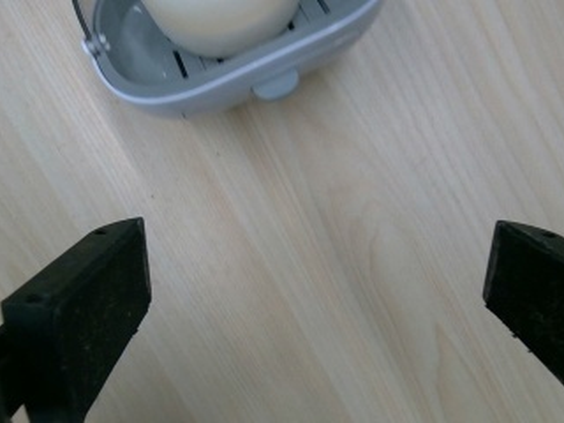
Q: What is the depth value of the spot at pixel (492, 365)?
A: Around 22.6 centimeters.
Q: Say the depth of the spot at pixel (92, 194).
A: Around 20.9 centimeters.
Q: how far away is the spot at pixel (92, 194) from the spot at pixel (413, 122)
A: Around 18.1 centimeters.
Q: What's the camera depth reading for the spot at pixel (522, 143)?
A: Around 21.4 centimeters.
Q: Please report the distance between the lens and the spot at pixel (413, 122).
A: Around 21.1 centimeters.
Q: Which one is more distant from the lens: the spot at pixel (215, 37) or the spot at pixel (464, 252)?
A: The spot at pixel (464, 252).
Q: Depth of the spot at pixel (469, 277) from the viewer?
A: Around 22.0 centimeters.
